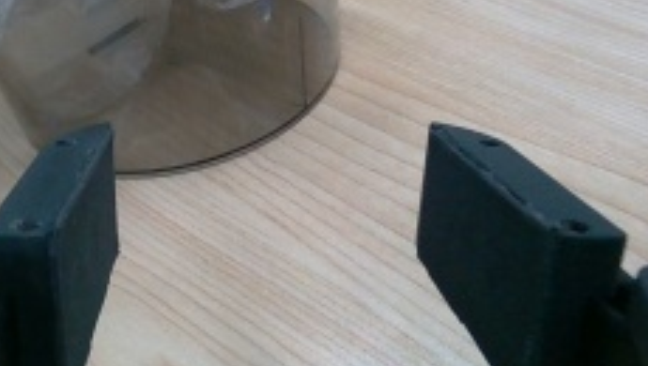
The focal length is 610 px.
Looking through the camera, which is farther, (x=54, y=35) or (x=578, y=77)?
(x=578, y=77)

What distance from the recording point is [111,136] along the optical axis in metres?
0.098

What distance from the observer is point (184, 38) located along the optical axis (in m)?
0.181

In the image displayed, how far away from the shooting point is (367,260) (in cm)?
18.1

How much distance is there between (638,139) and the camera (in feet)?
0.686

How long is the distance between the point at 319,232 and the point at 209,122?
0.172ft

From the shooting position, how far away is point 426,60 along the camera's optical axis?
25.0 centimetres

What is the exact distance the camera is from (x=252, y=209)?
0.198m

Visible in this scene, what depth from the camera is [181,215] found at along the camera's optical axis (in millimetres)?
198

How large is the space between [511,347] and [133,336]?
0.372ft

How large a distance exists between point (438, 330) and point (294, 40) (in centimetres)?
10.3

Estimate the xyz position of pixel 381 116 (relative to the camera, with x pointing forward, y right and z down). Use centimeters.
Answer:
(22.7, 2.0, -2.4)

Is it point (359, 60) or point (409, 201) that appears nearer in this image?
point (409, 201)

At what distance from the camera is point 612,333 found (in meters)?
0.075

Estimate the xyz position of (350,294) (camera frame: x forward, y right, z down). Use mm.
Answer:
(173, 6, 30)

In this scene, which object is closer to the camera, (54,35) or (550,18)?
(54,35)

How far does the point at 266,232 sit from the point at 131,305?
0.151 feet
